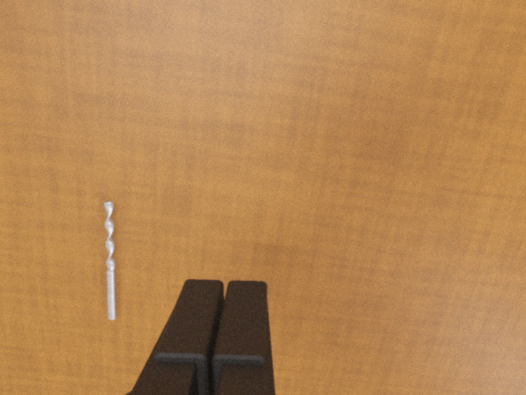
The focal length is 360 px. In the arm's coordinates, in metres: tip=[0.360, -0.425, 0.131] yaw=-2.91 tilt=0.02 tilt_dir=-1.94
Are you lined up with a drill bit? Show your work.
Drill bit: pixel (110, 262)
Where the gripper would land: (241, 228)
Offset right in the image: about -0.053 m
Offset up in the image: about -0.015 m
Image right, in the arm's axes = (cos(yaw), sin(yaw)) = (cos(-2.91), sin(-2.91)) = (-0.973, -0.230)
Image up, in the arm's axes = (-sin(yaw), cos(yaw)) = (0.230, -0.973)
Move = offset right * image right + offset up * image up = -0.053 * (-0.973, -0.230) + (-0.015) * (0.230, -0.973) = (0.048, 0.027) m
New position = tip + move = (0.360, -0.425) + (0.048, 0.027) = (0.408, -0.398) m
Length of the move = sqrt(0.048^2 + 0.027^2) = 0.055 m
Lined up (within 0.02 m)? 0.055 >= 0.02, so no
